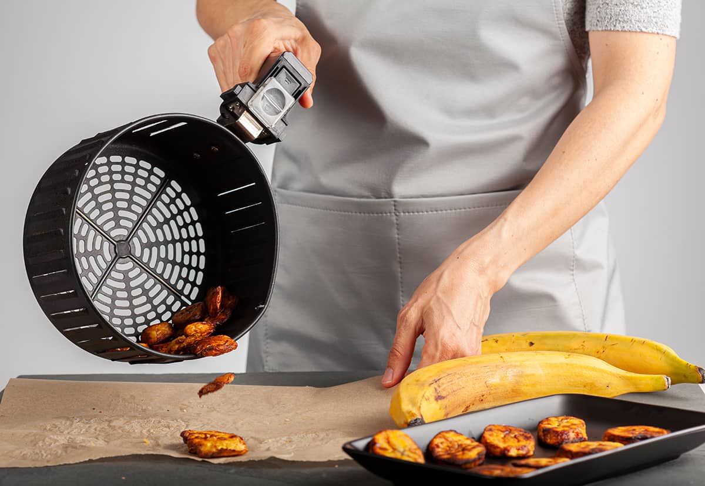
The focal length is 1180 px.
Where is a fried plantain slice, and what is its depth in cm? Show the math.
Pixel: (633, 434)
Endpoints: (602, 436), (670, 430)
Span in pixels = sqrt((670 - 602)^2 + (436 - 430)^2) = 68 px
Real span: about 5.2 cm
Depth = focal length * real span / span in pixels = 1180 * 5.2 / 68 = 90.2 cm
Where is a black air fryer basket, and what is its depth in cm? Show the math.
Pixel: (148, 232)
Endpoints: (32, 289), (265, 177)
Span in pixels = sqrt((265 - 32)^2 + (289 - 177)^2) = 259 px
Real span: about 24.8 cm
Depth = focal length * real span / span in pixels = 1180 * 24.8 / 259 = 113.0 cm
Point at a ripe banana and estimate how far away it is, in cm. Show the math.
Pixel: (507, 382)
Endpoints: (393, 395), (666, 376)
Span in pixels = sqrt((666 - 393)^2 + (395 - 376)^2) = 274 px
Real span: about 24.5 cm
Depth = focal length * real span / span in pixels = 1180 * 24.5 / 274 = 105.5 cm
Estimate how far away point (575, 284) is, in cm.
134.8
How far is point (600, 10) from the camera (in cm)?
123.0
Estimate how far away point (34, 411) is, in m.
1.118
